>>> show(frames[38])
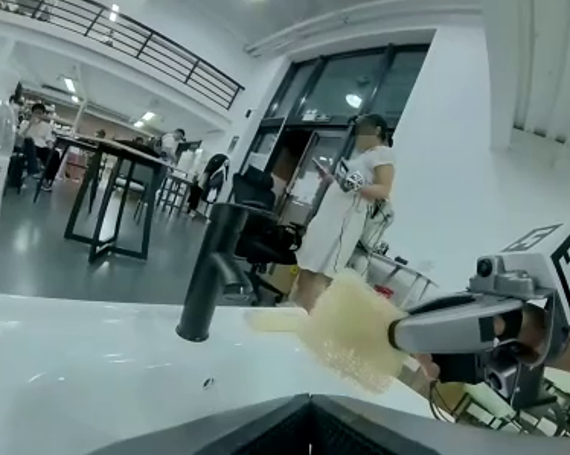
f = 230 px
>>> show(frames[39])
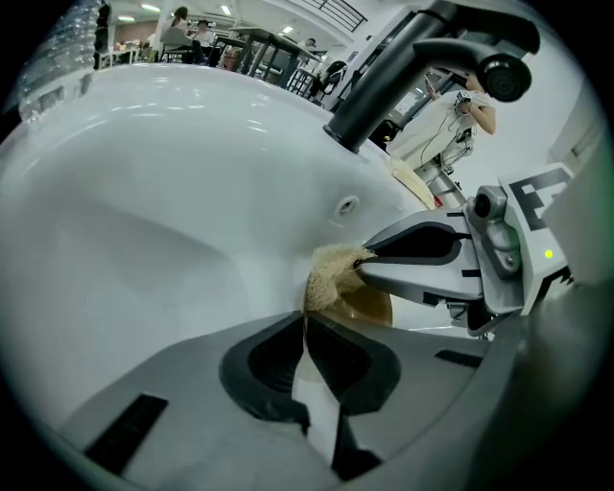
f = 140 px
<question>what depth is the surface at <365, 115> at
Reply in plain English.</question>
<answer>0.10 meters from the camera.</answer>
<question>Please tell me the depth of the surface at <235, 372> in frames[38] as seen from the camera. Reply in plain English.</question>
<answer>0.27 meters, roughly.</answer>
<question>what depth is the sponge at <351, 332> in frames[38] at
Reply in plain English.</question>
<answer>It's 0.15 meters away.</answer>
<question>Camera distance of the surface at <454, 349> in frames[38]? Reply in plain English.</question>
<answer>Around 0.12 meters.</answer>
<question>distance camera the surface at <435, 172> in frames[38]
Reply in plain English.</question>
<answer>Somewhere near 2.30 meters.</answer>
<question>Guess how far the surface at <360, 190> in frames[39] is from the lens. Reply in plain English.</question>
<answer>0.13 meters or so.</answer>
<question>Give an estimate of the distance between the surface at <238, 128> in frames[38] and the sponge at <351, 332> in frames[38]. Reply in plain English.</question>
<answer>About 5.93 meters apart.</answer>
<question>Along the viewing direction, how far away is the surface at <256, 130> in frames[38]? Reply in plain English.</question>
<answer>It's about 5.38 meters away.</answer>
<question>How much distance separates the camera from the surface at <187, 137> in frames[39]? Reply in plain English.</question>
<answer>About 0.05 meters from the camera.</answer>
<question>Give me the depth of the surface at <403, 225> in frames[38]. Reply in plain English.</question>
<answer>Approximately 2.37 meters.</answer>
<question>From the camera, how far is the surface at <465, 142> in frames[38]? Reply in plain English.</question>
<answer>Estimated at 2.14 meters.</answer>
